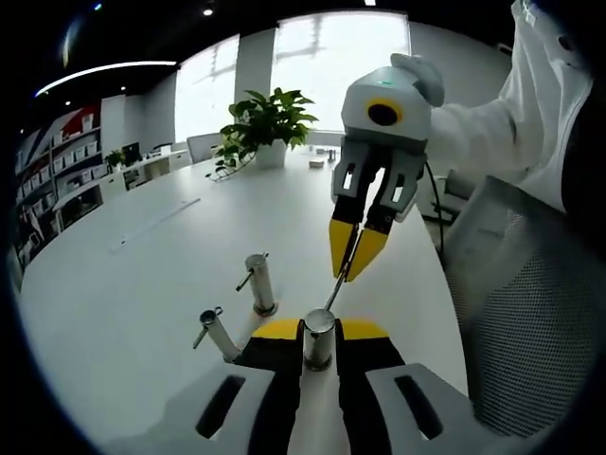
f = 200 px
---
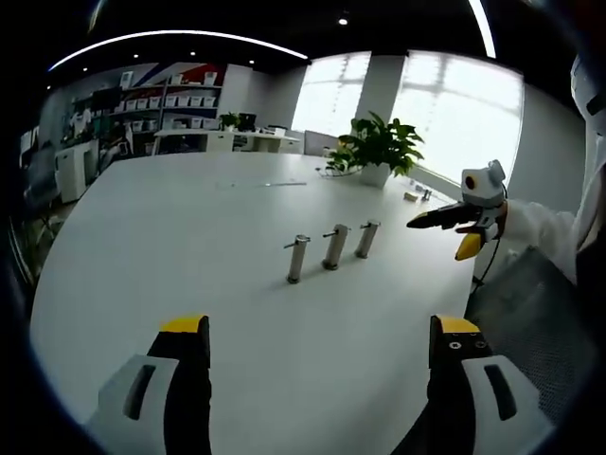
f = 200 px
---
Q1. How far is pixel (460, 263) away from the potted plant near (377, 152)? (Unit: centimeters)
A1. 60.2 centimeters

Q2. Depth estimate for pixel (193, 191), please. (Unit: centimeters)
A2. 41.9 centimeters

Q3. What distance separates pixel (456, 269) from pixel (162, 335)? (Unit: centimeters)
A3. 50.7 centimeters

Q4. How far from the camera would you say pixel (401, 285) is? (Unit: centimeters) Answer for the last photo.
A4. 28.6 centimeters

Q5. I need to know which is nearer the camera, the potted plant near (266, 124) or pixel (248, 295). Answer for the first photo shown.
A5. Pixel (248, 295)

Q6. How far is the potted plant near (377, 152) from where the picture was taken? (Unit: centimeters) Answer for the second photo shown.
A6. 81.5 centimeters

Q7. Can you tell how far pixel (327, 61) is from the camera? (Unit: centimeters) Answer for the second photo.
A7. 297.5 centimeters

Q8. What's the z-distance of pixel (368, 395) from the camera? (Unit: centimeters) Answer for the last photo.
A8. 12.9 centimeters

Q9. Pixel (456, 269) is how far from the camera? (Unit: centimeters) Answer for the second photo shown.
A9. 37.3 centimeters

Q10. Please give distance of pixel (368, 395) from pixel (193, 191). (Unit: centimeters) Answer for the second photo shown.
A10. 51.3 centimeters

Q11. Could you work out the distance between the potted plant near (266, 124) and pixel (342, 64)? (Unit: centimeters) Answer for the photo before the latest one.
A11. 197.4 centimeters

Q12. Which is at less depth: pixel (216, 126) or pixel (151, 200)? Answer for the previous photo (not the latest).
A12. Pixel (151, 200)

